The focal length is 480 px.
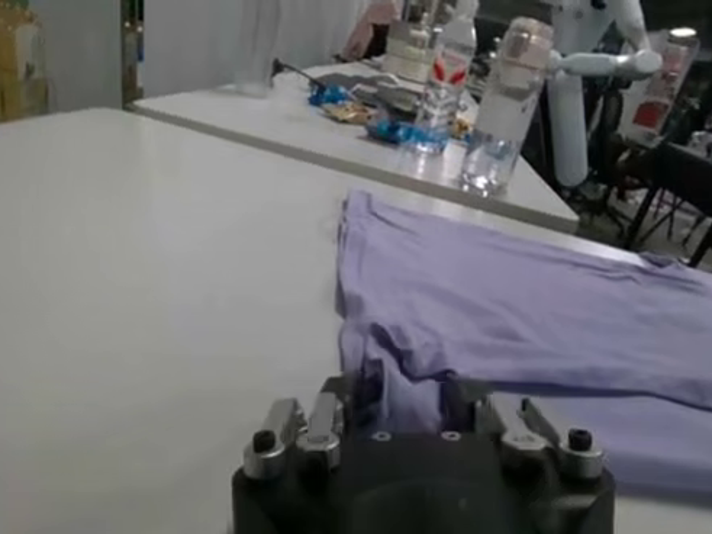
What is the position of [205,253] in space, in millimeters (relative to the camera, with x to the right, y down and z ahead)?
(-97, -9, 313)

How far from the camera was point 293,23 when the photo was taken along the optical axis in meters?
3.491

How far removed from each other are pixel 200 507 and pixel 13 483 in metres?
0.059

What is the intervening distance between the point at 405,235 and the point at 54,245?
0.812 ft

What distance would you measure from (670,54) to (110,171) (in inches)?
209.66

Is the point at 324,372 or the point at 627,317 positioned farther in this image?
the point at 627,317

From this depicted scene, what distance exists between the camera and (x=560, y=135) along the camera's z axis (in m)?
2.027

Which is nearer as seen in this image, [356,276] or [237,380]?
[237,380]

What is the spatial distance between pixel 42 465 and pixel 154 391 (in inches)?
1.85

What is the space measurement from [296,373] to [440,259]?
7.34 inches

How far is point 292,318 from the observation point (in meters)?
0.270

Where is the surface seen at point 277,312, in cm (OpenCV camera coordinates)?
(-4.4, 2.6, 27.3)

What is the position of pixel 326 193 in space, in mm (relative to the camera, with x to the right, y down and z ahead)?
(-27, -70, 465)

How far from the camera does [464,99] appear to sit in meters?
1.851

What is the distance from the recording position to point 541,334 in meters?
0.314

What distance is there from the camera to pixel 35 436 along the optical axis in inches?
6.83

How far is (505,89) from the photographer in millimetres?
578

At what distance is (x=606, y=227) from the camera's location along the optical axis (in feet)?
11.596

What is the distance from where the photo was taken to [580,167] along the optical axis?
2076 mm

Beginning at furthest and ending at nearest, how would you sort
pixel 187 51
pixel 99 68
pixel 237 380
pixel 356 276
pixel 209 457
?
pixel 187 51 > pixel 99 68 > pixel 356 276 > pixel 237 380 > pixel 209 457

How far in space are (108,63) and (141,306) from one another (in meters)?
0.533

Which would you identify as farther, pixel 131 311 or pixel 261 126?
pixel 261 126

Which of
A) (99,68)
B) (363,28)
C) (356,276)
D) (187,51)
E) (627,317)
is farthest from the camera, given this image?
(363,28)
